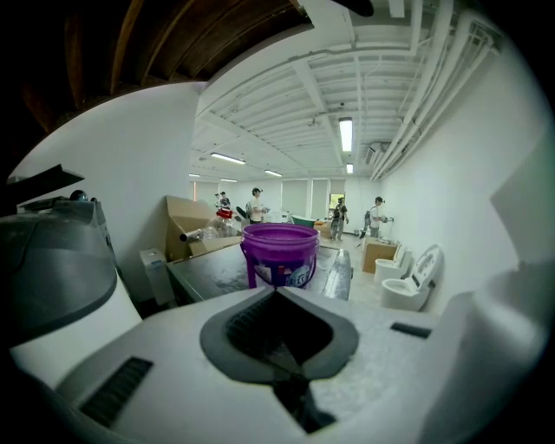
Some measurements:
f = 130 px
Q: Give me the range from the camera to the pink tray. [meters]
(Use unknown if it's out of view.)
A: unknown
